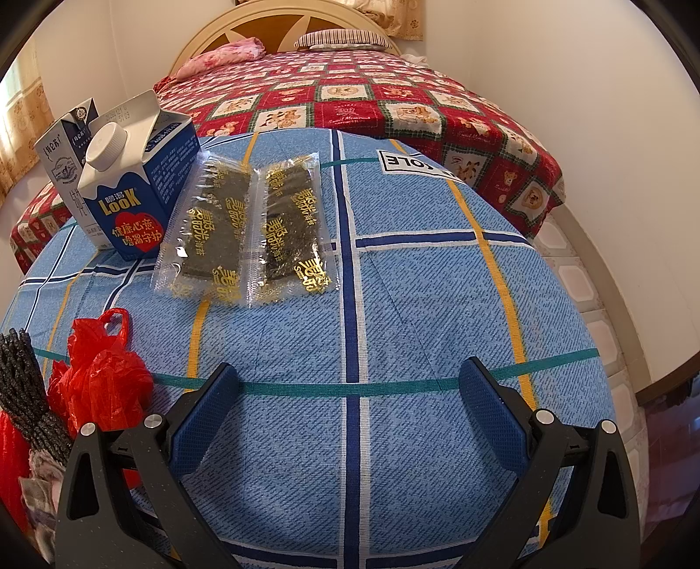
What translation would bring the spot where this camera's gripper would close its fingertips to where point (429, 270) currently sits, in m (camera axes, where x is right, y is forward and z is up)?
(0.040, 0.001, 0.045)

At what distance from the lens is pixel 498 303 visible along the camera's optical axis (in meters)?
0.116

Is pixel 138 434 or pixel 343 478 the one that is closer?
pixel 138 434

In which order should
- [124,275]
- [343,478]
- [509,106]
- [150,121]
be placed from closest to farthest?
[343,478] < [150,121] < [124,275] < [509,106]

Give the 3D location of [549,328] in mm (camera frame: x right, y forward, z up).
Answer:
(101, 105, -21)

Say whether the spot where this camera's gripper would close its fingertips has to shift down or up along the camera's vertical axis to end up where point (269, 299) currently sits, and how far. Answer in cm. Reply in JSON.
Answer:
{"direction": "up", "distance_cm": 3.0}

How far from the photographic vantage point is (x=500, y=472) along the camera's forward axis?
7.3cm

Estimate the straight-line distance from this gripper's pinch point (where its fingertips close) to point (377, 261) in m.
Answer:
0.052

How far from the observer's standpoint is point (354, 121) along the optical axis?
0.301 meters

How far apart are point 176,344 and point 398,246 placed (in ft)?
0.415

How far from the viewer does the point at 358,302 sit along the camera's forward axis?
123 millimetres

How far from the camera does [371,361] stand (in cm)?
10.7

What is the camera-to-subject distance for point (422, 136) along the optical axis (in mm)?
313

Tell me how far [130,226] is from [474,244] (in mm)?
212

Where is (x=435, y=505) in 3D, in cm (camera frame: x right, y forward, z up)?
(3.2, 7.0, -7.9)

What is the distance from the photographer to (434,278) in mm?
128

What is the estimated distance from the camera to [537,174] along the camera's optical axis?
1.152ft

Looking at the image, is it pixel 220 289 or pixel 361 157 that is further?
pixel 361 157

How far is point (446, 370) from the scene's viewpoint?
101mm

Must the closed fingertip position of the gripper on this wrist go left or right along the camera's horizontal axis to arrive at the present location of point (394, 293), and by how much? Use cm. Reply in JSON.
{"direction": "right", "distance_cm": 2.1}

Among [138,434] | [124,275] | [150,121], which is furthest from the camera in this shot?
[124,275]

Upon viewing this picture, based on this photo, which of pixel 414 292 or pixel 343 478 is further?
pixel 414 292

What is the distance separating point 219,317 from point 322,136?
0.173 metres

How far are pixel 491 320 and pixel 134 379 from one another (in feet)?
0.537

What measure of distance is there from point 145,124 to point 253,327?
0.132 m

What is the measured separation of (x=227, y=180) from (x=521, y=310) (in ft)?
0.640

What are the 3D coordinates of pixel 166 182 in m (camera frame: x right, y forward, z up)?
(-0.109, 0.129, 0.064)
